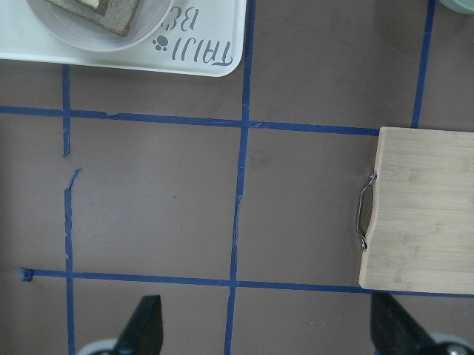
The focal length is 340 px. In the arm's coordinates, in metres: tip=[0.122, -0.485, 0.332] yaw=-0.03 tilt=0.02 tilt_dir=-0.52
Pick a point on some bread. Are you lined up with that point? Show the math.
Bread: at (117, 18)
Where the gripper would land: (244, 190)
Offset right in the image: about -0.153 m
Offset up in the image: about 0.225 m
Image right, in the arm's axes = (cos(yaw), sin(yaw)) = (cos(-0.03), sin(-0.03)) = (1.000, -0.030)
Image up, in the arm's axes = (-sin(yaw), cos(yaw)) = (0.030, 1.000)
Move = offset right * image right + offset up * image up = -0.153 * (1.000, -0.030) + 0.225 * (0.030, 1.000) = (-0.146, 0.230) m
Goal = tip + move = (0.122, -0.485) + (-0.146, 0.230) = (-0.024, -0.255) m
Distance to move = sqrt((-0.146)^2 + 0.230^2) = 0.272 m
Lined up (within 0.02 m)? 0.272 >= 0.02, so no
